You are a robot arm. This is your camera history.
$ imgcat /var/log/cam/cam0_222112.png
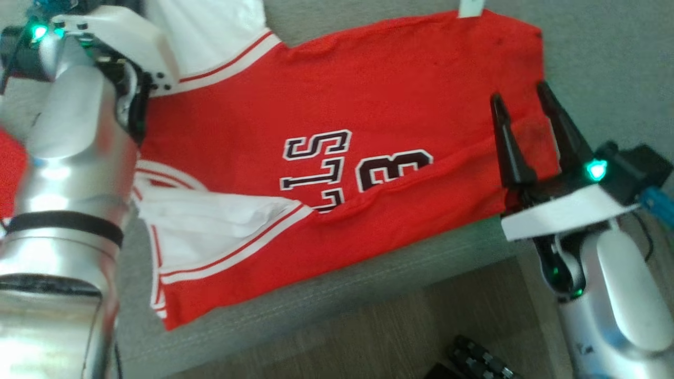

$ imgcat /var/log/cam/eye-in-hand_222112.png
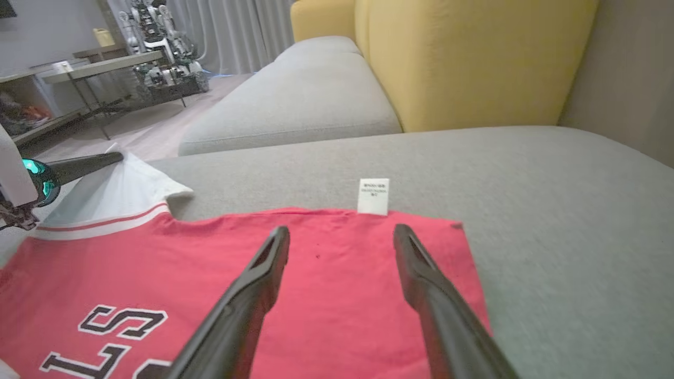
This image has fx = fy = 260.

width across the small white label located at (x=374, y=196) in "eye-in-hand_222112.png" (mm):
26
